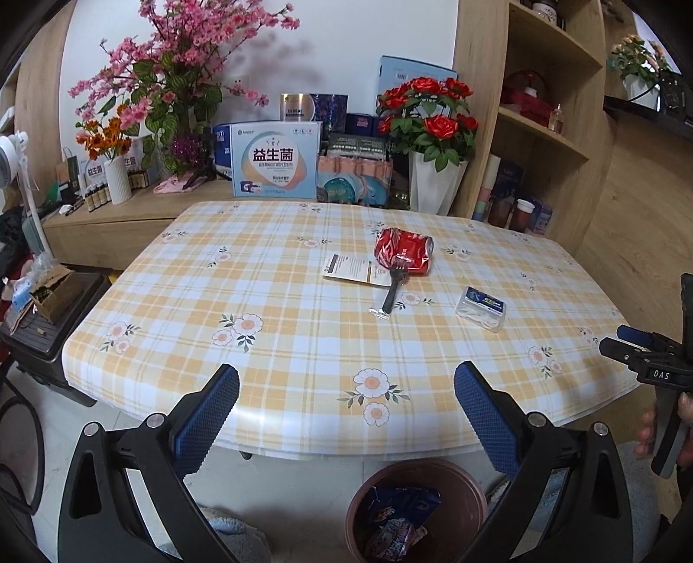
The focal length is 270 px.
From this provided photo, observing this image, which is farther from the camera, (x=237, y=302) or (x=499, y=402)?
(x=237, y=302)

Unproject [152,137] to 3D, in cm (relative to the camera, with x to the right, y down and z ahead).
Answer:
(-76.7, -59.8, 72.7)

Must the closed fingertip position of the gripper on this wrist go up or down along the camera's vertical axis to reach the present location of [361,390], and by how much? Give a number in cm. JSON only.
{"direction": "down", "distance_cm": 7.8}

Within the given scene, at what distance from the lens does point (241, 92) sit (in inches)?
28.11

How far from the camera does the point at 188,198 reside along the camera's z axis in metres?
0.767

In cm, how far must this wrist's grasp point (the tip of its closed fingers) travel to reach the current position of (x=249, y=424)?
17.8

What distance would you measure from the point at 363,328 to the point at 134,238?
2.973 feet

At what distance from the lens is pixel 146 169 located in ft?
2.782

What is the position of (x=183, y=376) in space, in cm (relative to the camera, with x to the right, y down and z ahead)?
(-18.7, 10.4, 25.7)

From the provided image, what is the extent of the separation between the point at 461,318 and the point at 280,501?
622 mm

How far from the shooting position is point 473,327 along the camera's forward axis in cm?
36.7

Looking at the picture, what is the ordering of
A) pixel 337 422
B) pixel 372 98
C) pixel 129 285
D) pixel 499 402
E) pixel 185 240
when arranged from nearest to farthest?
pixel 499 402 → pixel 337 422 → pixel 129 285 → pixel 185 240 → pixel 372 98

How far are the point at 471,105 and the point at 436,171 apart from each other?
0.324 m

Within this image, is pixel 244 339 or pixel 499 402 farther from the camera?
pixel 244 339

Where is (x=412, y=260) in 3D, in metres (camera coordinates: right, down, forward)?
(0.115, -0.046, 0.442)

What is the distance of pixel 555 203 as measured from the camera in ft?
2.424

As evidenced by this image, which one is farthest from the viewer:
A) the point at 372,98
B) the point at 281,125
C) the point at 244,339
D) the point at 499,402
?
the point at 372,98

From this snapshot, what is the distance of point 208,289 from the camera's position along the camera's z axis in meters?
0.379

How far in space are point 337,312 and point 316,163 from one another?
0.481 meters

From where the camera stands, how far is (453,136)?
57.7cm

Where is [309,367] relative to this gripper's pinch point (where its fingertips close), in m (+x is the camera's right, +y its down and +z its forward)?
(-0.040, 0.057, 0.163)

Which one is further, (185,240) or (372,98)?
(372,98)

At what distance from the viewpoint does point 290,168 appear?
725 mm

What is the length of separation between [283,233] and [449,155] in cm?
43.6

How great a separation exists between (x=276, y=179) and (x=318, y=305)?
53.9cm

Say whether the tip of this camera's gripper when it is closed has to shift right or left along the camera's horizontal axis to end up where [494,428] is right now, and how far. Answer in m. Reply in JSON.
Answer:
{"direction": "right", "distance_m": 0.051}

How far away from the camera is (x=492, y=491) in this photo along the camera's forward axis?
521mm
